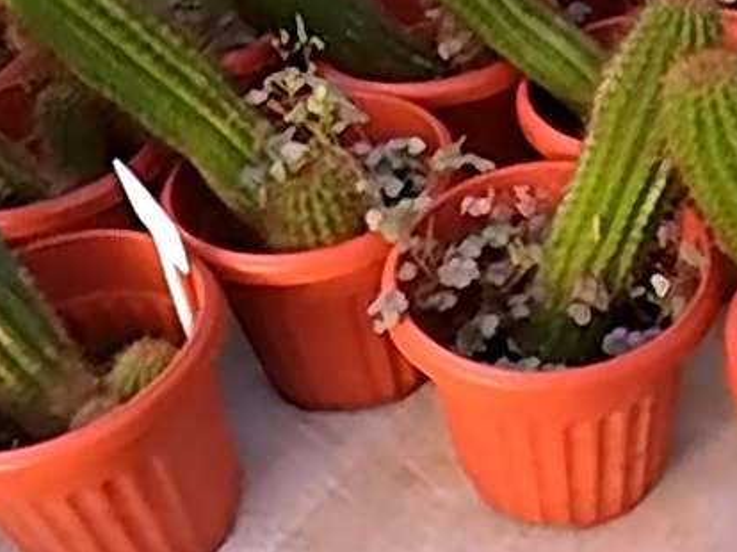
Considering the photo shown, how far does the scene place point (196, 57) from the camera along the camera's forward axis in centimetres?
78.7

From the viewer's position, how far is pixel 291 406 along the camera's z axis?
0.86 metres

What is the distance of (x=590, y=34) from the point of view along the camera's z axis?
81.4cm

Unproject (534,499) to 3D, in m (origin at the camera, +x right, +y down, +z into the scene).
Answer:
(0.098, 0.132, 0.711)

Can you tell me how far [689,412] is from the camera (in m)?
0.78

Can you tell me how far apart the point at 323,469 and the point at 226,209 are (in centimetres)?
18.1

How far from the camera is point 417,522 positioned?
76.7 cm

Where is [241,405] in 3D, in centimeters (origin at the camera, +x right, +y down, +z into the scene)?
(-8.6, 9.0, 86.8)

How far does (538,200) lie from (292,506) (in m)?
0.26

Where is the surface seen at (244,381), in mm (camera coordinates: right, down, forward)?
(-84, 74, 868)

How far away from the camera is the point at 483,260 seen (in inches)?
27.57

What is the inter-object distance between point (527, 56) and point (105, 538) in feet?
1.32

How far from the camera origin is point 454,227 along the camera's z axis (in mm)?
737

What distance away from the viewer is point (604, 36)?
2.753 feet

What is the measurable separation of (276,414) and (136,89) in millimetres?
241

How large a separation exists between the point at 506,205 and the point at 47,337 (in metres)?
0.28

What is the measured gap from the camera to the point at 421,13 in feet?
3.14
